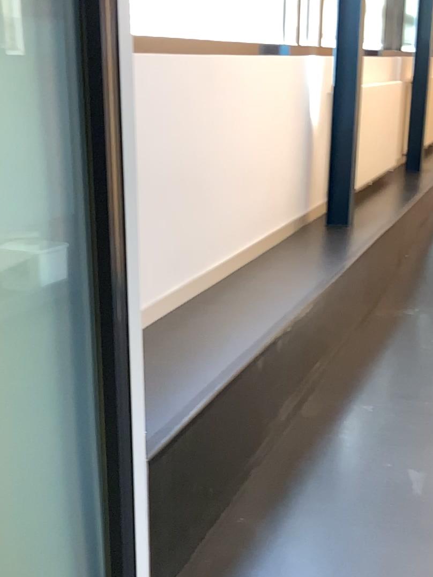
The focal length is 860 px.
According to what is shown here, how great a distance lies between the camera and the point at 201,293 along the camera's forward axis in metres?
4.05

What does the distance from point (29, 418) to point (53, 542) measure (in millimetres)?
329

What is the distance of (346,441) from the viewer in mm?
3574

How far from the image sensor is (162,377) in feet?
9.43

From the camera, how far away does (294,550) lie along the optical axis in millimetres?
2747

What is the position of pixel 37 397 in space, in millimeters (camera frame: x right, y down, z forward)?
(-372, 227, 1764)

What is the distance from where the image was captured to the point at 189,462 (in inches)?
105

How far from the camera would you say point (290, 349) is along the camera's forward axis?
3.83m

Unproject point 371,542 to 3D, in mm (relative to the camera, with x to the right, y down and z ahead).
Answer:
(513, 842, 2797)

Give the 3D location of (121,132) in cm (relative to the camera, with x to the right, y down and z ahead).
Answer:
(-22, -36, 205)

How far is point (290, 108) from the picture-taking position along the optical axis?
16.7 ft

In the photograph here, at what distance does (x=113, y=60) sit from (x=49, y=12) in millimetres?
172

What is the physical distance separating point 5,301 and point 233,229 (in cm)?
293

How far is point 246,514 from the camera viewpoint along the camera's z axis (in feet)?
9.78

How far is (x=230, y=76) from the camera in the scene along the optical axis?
4.25 metres
